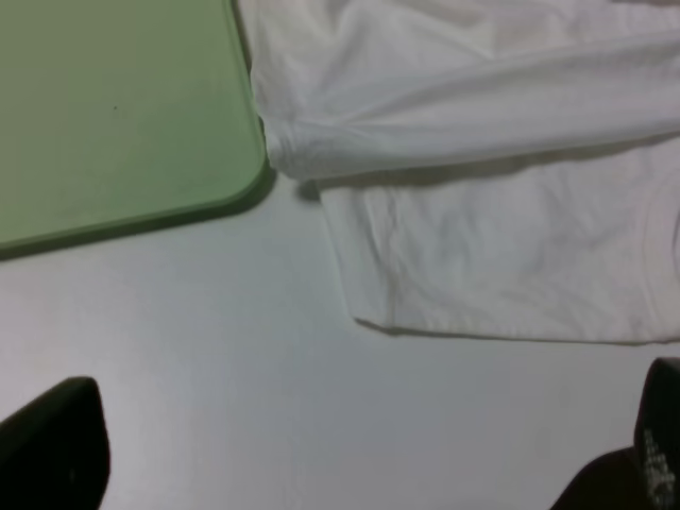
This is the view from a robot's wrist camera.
Q: fingertip offset to the green tray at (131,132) in gripper frame? A rough figure will do. Answer in a sentence.
The three-part move needed to put the fingertips on the green tray is 12 cm left, 0 cm up and 24 cm forward.

Is the white fabric at (544,247) on the gripper's right or left side? Answer in a sentence.
To center on the white fabric at (544,247), the arm must translate right.

Along the approach direction, how far is the white fabric at (544,247) past the fingertips? A rough figure will do. Answer in a sentence.
The gripper's remaining advance to be level with the white fabric at (544,247) is 22 cm.

